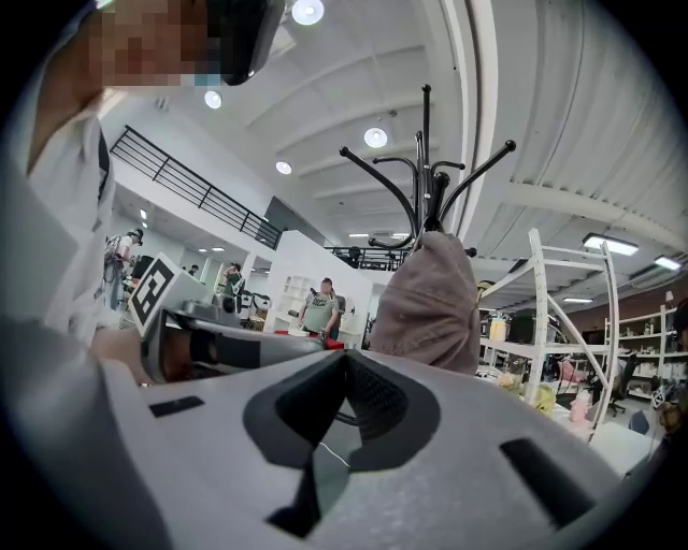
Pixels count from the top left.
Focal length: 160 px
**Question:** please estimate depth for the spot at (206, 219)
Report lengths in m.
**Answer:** About 3.74 m

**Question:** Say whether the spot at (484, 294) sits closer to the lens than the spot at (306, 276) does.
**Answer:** Yep

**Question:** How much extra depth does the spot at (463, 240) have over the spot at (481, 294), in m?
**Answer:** About 0.60 m

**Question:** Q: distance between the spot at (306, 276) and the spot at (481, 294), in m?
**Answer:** About 4.21 m

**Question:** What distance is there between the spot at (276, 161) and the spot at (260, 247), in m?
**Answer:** About 3.18 m

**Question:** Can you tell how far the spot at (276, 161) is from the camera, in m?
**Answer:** About 4.95 m

